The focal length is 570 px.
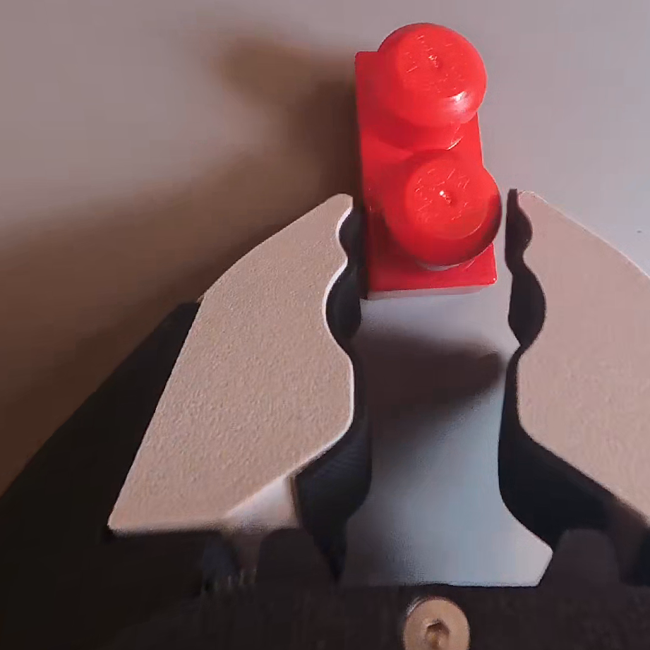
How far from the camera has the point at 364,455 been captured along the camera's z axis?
7.8 centimetres

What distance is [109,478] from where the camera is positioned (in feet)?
0.252

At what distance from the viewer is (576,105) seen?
158 millimetres

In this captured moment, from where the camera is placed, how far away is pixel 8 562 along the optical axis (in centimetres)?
7.1

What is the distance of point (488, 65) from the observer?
0.159m

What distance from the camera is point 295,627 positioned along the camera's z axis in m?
0.056

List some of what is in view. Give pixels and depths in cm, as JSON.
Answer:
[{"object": "red two-stud block", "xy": [430, 73], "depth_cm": 11.8}]
